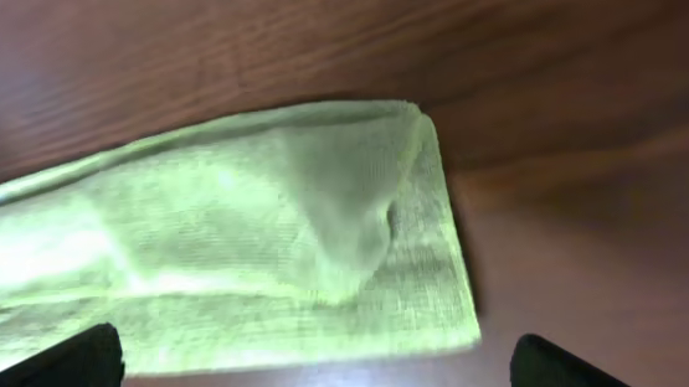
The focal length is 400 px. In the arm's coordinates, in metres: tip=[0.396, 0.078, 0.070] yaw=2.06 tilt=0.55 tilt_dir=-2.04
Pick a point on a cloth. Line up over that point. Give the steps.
Cloth: pixel (245, 236)
Going straight down, the gripper lands at: (378, 300)
Gap right in the image ~ -0.057 m
Gap up in the image ~ 0.026 m
Image right, in the arm's axes = (cos(yaw), sin(yaw)) = (cos(2.06), sin(2.06)) = (-0.470, 0.883)
Image up, in the arm's axes = (-sin(yaw), cos(yaw)) = (-0.883, -0.470)
Move = gap right * image right + gap up * image up = -0.057 * (-0.470, 0.883) + 0.026 * (-0.883, -0.470) = (0.004, -0.063) m
Goal = tip + move = (0.396, 0.078) + (0.004, -0.063) = (0.400, 0.015) m
Distance to move = sqrt(0.004**2 + (-0.063)**2) = 0.063 m
Already lined up (within 0.02 m)? 0.063 >= 0.02, so no
